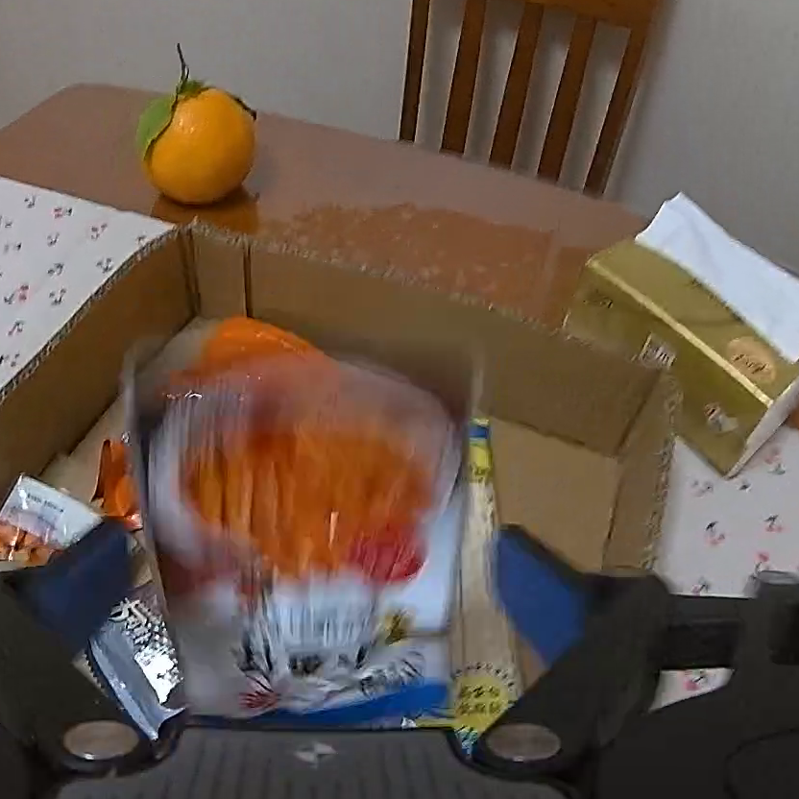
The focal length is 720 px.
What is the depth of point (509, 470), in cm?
32.8
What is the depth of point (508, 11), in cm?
98.2
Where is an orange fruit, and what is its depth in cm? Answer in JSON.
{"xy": [197, 132], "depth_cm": 45.1}
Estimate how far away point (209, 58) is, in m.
1.318
